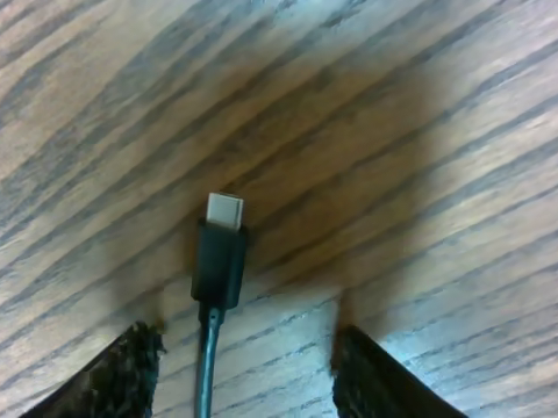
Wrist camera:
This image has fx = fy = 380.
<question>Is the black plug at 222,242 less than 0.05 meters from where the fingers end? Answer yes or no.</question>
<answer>yes</answer>
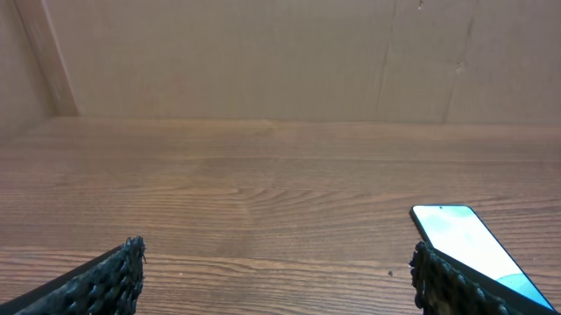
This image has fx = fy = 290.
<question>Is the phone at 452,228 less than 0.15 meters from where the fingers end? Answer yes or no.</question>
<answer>no</answer>
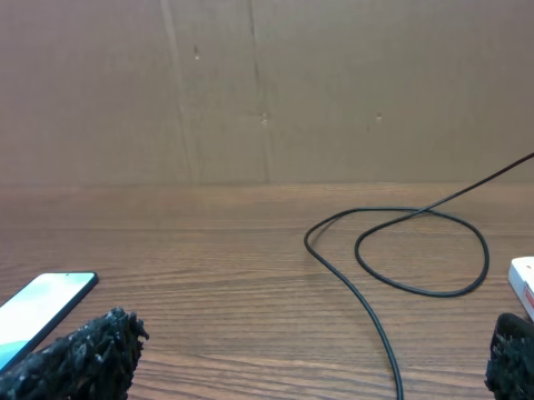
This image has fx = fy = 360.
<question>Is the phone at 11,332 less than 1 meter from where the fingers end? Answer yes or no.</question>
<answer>yes</answer>
